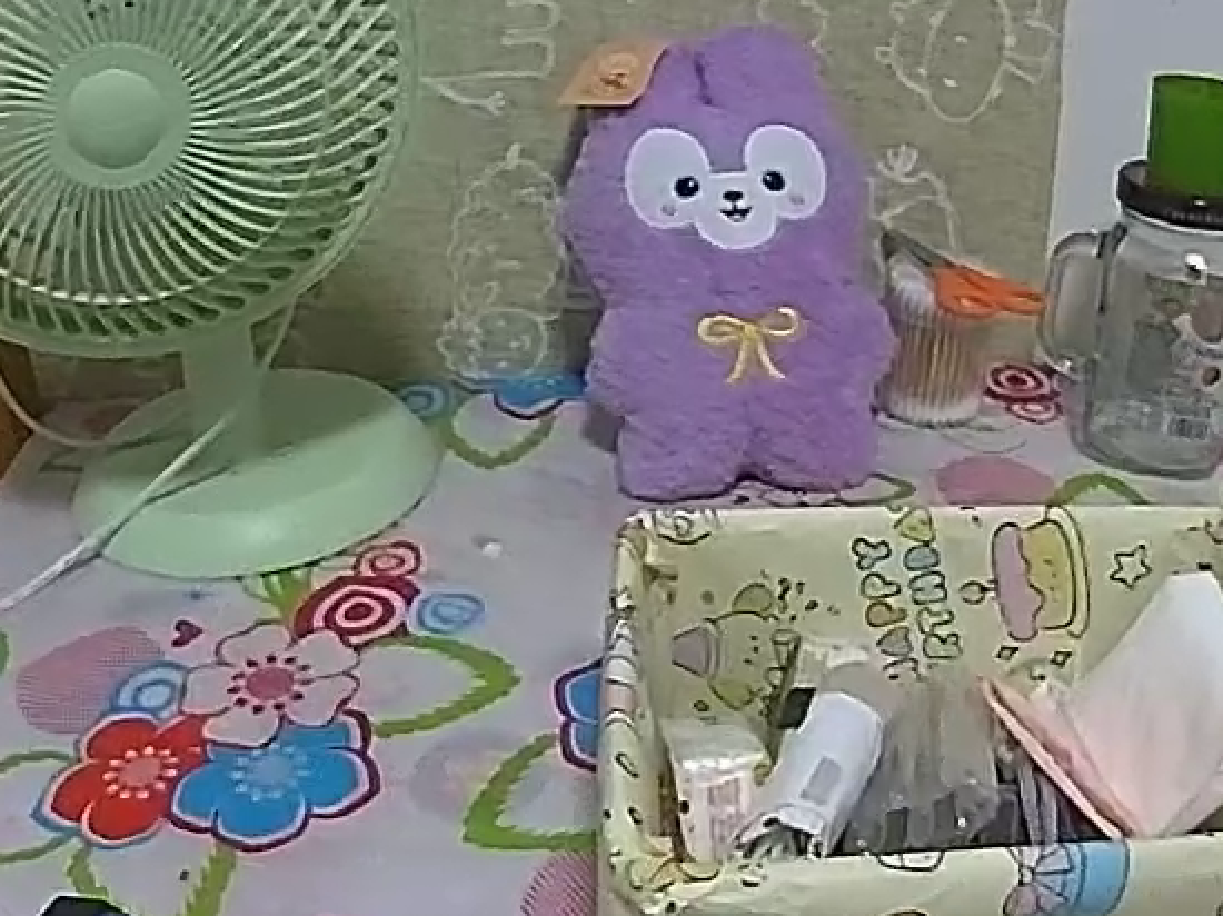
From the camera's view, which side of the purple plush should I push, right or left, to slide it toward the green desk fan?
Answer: right
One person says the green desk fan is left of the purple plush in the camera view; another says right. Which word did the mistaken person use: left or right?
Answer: right
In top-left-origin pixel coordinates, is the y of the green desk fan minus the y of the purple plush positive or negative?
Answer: negative
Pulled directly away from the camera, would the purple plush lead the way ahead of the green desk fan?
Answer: yes
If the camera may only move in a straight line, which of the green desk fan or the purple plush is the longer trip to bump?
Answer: the purple plush
